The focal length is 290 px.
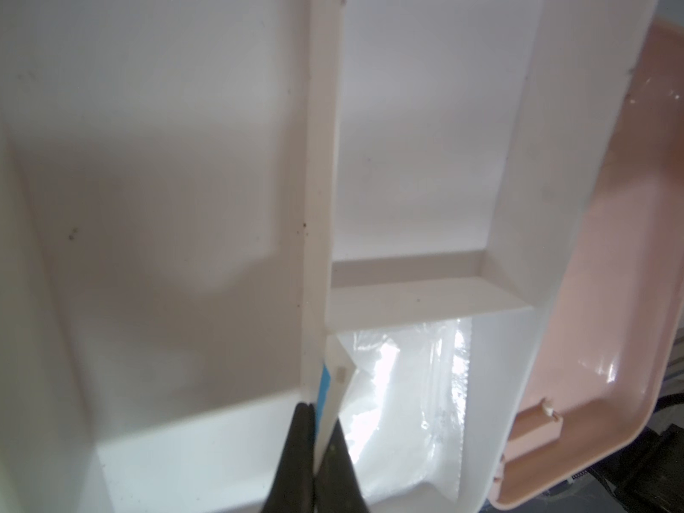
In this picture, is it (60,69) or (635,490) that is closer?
(60,69)

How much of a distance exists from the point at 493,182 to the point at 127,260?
122mm

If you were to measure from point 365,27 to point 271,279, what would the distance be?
0.243 feet

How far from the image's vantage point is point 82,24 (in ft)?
0.194

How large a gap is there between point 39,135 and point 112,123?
0.052 ft

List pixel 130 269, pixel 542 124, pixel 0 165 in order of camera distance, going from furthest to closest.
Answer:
1. pixel 542 124
2. pixel 130 269
3. pixel 0 165

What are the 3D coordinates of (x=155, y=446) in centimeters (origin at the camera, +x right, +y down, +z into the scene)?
(-7.6, 7.2, 11.0)

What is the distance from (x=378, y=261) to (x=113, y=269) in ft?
0.269

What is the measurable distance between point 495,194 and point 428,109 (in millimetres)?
41

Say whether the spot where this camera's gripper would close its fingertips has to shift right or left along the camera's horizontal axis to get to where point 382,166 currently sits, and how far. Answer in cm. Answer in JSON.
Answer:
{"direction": "right", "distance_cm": 2.1}

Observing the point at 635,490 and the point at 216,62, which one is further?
the point at 635,490

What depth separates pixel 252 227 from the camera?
0.086m

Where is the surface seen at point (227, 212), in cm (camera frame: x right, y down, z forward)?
(-3.4, -1.2, 8.2)

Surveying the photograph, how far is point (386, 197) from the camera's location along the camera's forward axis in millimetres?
95

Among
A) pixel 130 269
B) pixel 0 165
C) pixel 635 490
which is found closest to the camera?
pixel 0 165

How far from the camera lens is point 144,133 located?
0.227ft

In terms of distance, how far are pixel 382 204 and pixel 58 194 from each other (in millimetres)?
89

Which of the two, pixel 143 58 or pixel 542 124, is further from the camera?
pixel 542 124

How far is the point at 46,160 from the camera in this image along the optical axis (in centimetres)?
6.3

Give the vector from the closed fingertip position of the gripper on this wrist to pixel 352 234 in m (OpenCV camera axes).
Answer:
(0.012, -0.057, 0.001)

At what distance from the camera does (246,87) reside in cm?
7.4

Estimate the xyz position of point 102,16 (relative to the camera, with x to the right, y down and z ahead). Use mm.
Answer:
(-55, -51, 60)

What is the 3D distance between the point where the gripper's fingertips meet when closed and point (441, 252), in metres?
0.070

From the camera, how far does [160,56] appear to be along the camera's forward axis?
66 mm

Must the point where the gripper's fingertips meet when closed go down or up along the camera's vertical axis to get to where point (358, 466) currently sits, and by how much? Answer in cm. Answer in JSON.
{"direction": "down", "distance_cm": 5.0}

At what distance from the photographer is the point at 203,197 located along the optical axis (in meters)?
0.078

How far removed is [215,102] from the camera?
73 mm
